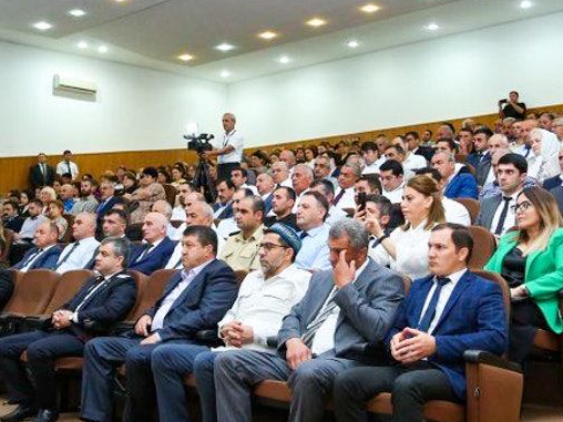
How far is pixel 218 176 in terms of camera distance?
7.01 meters

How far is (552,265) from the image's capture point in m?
2.35

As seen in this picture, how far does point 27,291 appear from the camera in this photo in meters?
3.73

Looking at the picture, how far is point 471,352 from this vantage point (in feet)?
6.05

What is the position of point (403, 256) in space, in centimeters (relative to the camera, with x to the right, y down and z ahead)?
(45, 16, 273)

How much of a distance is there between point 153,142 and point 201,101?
118cm

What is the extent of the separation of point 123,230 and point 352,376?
2.24 meters

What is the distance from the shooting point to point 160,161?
11.0 metres

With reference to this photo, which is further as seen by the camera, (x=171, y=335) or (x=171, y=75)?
(x=171, y=75)

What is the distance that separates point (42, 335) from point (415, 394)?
1.92m

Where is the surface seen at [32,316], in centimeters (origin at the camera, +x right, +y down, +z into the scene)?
(-112, 47, 338)

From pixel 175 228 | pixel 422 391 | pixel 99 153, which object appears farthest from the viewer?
pixel 99 153

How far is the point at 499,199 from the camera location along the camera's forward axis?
3.36m

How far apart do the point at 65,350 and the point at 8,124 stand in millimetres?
6887

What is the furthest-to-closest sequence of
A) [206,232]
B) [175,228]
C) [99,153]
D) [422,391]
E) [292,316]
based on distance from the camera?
1. [99,153]
2. [175,228]
3. [206,232]
4. [292,316]
5. [422,391]

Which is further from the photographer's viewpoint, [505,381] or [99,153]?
[99,153]

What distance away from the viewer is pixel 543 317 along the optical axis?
2.25 meters

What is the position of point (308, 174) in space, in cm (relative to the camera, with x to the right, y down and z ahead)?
(18, -24, 479)

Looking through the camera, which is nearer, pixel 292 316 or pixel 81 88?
pixel 292 316

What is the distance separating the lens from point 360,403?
1943 millimetres

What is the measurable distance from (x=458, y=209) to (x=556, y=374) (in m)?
1.14

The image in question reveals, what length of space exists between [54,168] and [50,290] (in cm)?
604

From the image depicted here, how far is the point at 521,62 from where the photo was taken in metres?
8.81
